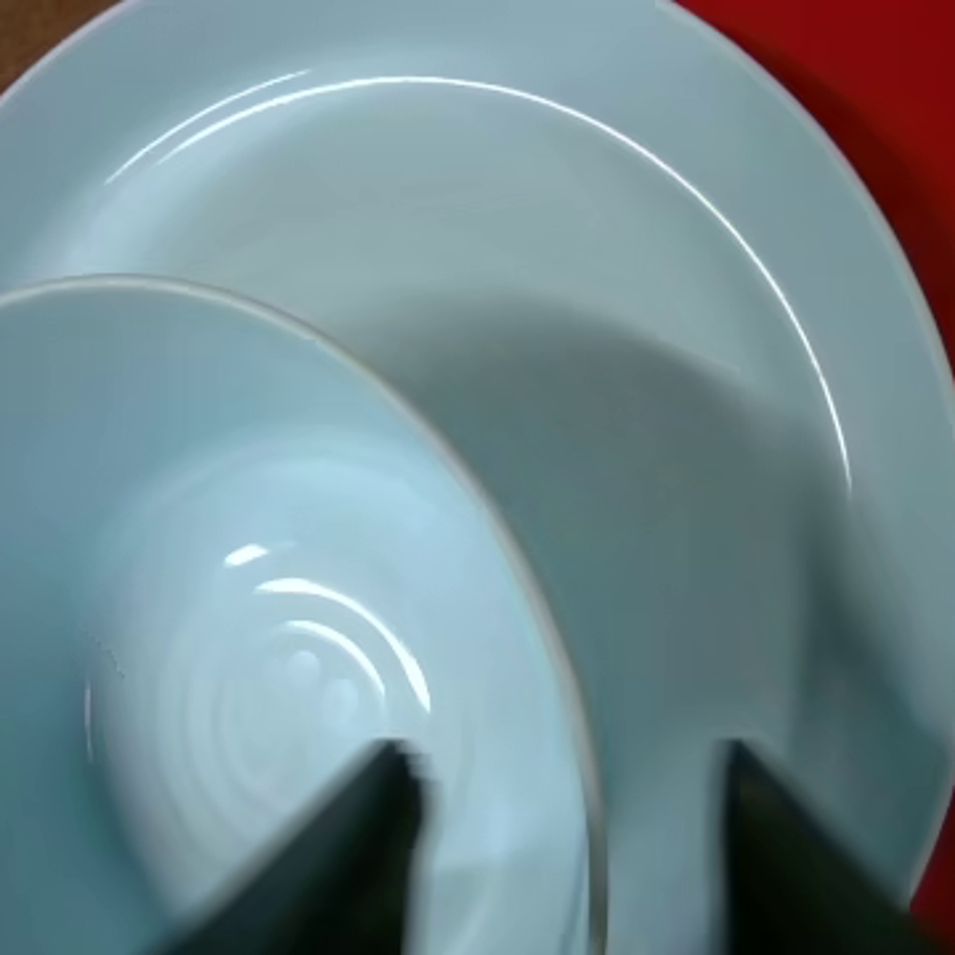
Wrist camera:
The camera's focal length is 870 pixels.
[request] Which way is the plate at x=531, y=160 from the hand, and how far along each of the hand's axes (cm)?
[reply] 0.5 cm to the left / 5.8 cm up / 6.9 cm forward
